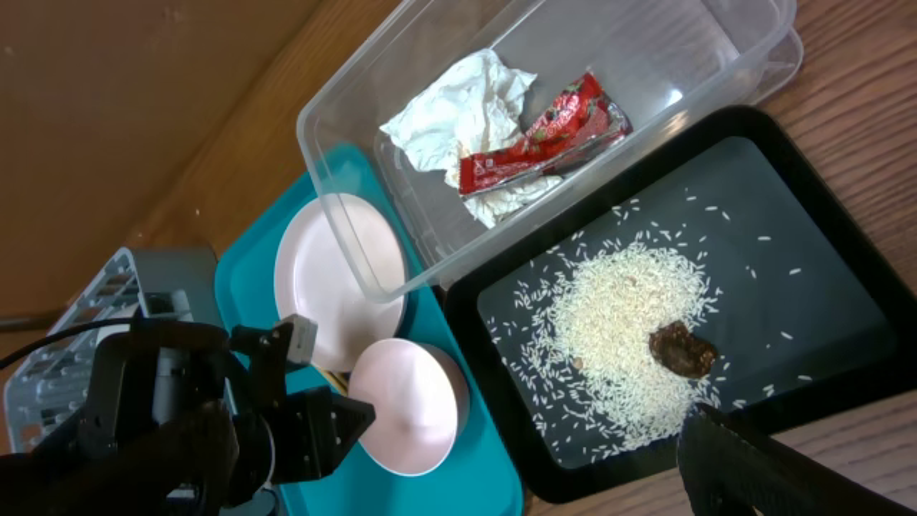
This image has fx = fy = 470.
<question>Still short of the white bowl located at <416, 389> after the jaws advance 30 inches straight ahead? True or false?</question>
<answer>False.</answer>
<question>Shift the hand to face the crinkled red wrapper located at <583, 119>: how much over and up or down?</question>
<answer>3.8 inches right, then 0.8 inches up.</answer>
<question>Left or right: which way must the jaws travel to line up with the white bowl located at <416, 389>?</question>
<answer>Left.</answer>
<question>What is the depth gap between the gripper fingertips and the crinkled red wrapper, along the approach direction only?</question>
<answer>11.4 inches.</answer>
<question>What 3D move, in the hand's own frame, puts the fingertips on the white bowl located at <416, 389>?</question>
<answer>1.5 inches left, then 9.1 inches down, then 11.1 inches forward.</answer>
